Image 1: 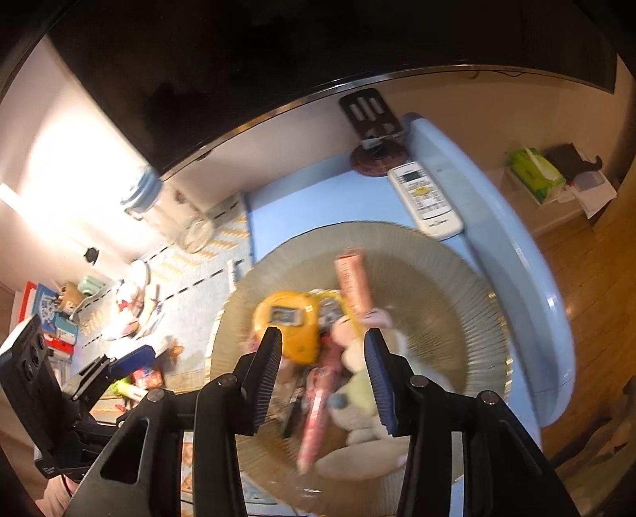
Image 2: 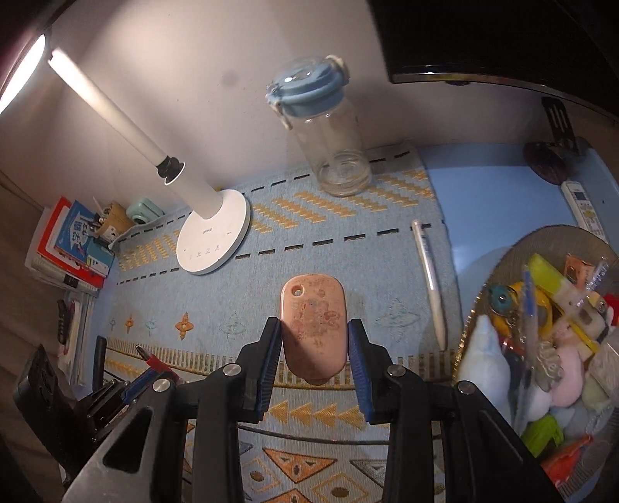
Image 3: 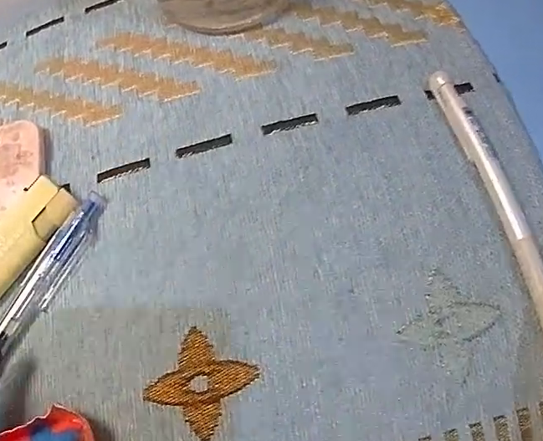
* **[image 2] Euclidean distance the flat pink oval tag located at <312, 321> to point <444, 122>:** 0.331 m
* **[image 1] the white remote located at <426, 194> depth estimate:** 0.282 m
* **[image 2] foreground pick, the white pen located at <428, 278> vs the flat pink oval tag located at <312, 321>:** the flat pink oval tag
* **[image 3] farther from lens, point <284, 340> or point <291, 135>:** point <291, 135>
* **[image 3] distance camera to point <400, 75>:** 0.236 m
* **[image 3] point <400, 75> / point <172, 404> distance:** 0.179 m
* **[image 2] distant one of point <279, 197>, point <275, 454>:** point <279, 197>
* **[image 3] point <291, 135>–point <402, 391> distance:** 0.115 m
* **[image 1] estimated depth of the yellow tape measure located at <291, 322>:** 0.226 m
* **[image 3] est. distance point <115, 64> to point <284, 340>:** 0.167 m
